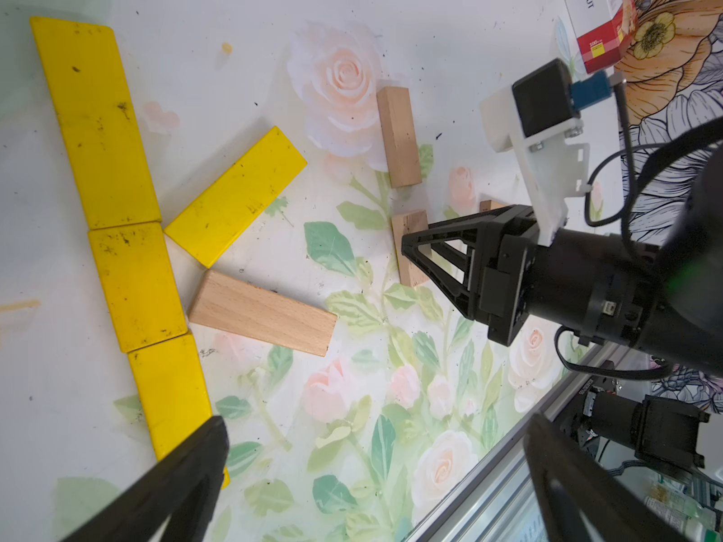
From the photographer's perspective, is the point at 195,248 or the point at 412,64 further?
the point at 412,64

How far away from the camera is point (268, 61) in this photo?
20.6 centimetres

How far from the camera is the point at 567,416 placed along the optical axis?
1.413 feet

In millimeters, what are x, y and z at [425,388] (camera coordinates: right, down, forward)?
(62, 105, 291)

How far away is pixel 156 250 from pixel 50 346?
6.3 cm

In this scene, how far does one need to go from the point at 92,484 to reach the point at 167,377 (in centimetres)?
6.2

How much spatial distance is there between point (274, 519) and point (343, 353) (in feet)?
0.37

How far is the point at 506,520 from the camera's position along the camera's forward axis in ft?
1.21

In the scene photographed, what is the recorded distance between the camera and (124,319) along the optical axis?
16.2 centimetres

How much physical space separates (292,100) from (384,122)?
0.251 ft

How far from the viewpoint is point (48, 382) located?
16.0 centimetres

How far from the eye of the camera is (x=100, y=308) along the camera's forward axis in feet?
0.55

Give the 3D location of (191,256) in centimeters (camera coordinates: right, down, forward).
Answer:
(-10.1, -0.8, 18.8)

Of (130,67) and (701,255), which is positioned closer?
(701,255)

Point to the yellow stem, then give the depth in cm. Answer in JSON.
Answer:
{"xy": [137, 286], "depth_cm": 16.4}

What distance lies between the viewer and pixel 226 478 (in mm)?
202

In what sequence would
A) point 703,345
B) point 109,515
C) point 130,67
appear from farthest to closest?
point 130,67
point 703,345
point 109,515

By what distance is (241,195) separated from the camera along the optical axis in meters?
0.19
